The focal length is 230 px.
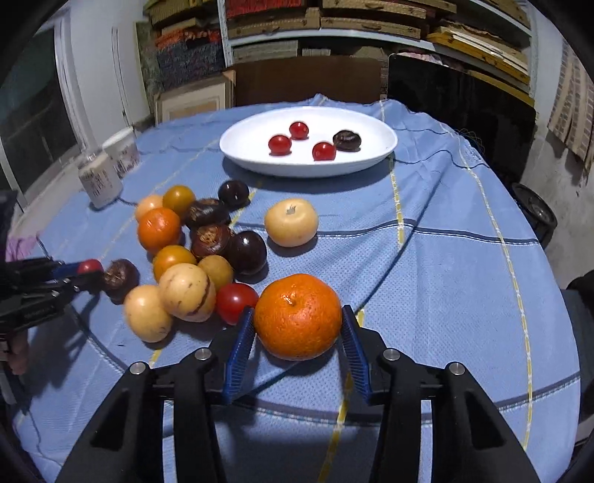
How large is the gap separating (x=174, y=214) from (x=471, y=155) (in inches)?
17.94

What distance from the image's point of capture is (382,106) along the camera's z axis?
0.438 metres

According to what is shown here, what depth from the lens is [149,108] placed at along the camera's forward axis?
3.768ft

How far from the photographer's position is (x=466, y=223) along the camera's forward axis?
19.6 centimetres

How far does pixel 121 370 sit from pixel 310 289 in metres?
0.163

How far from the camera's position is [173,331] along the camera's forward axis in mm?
146

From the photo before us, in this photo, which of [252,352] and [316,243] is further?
[316,243]

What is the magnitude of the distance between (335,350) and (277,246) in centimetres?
10.1

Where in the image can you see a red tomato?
(237,302)

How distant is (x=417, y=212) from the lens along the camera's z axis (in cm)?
18.7

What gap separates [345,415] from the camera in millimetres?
106

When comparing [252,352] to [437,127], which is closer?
[252,352]

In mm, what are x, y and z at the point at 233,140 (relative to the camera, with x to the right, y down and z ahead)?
(-100, -174, 313)

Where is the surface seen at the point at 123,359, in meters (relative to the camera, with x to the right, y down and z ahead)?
(-0.140, 0.084, 0.127)

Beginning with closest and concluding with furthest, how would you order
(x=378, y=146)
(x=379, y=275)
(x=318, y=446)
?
(x=318, y=446)
(x=379, y=275)
(x=378, y=146)

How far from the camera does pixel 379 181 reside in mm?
256

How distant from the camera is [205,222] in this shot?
19.3 centimetres

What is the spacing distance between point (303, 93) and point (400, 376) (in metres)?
1.360
